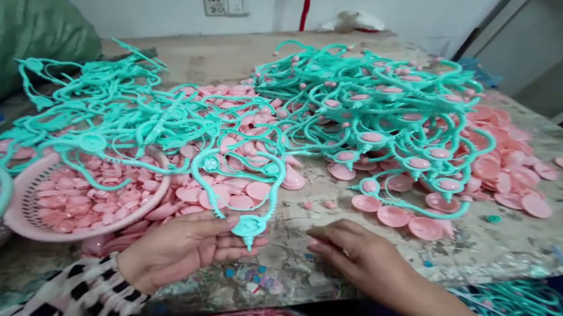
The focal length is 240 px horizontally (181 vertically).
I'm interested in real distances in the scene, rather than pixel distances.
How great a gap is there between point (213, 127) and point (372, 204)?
32.2 centimetres

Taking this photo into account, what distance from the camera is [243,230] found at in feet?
0.850

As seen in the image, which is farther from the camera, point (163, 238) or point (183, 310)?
point (183, 310)

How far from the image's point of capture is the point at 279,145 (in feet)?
1.505

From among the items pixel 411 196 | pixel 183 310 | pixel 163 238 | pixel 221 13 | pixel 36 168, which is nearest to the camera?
pixel 163 238

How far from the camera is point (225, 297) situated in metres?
0.287

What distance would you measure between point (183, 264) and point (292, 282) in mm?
166

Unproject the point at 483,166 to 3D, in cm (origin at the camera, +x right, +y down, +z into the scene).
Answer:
(33.0, 2.0, 45.2)

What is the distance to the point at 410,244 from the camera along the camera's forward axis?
378 millimetres

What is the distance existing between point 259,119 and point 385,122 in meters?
0.241

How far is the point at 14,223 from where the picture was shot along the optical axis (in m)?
0.253

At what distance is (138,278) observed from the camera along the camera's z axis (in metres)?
0.189

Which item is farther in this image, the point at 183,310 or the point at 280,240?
the point at 280,240

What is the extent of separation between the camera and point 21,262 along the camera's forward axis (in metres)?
0.287

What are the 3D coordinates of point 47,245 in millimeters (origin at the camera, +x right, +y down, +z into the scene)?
(-360, 180, 308)

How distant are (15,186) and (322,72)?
0.609 meters

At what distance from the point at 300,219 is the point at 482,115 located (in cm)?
49.9

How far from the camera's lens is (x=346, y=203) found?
1.378ft

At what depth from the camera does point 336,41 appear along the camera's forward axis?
1.051 metres

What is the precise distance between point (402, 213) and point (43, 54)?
0.914m

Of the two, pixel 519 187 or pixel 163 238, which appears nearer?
pixel 163 238

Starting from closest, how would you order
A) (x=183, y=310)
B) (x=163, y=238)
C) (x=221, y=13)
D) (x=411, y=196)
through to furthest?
(x=163, y=238), (x=183, y=310), (x=411, y=196), (x=221, y=13)

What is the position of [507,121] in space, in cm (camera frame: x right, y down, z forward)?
(47.4, -10.0, 59.4)
